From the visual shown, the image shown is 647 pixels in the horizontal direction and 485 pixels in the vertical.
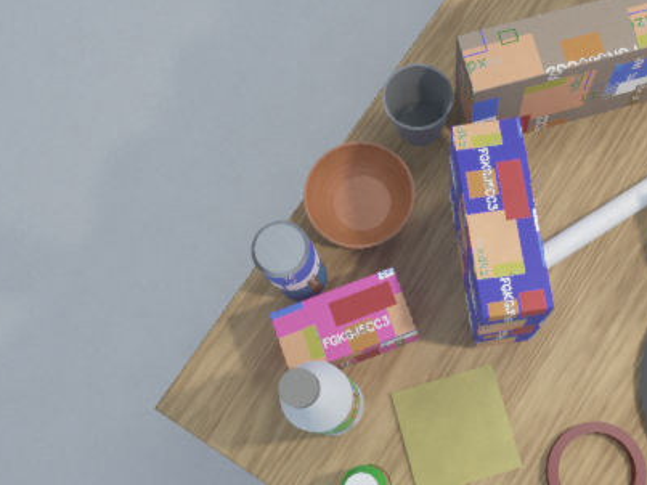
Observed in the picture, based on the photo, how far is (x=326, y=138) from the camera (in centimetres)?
175.5

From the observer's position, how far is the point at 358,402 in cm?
86.1

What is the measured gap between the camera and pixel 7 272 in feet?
5.81

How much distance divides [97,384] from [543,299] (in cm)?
116.4

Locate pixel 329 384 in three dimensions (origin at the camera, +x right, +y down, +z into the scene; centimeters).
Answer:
(0.6, 11.8, 75.4)

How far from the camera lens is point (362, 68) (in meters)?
1.78

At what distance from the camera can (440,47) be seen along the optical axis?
1.00 m

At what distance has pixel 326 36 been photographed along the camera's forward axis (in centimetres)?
180.6

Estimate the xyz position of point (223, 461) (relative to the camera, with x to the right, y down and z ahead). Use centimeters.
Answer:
(-17.2, 38.7, 163.7)

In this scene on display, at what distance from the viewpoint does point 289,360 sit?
0.86 metres

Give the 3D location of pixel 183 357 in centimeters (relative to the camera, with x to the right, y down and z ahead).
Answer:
(-24.9, 20.8, 169.1)

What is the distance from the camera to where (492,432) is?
885mm

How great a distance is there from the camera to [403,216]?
0.93 metres
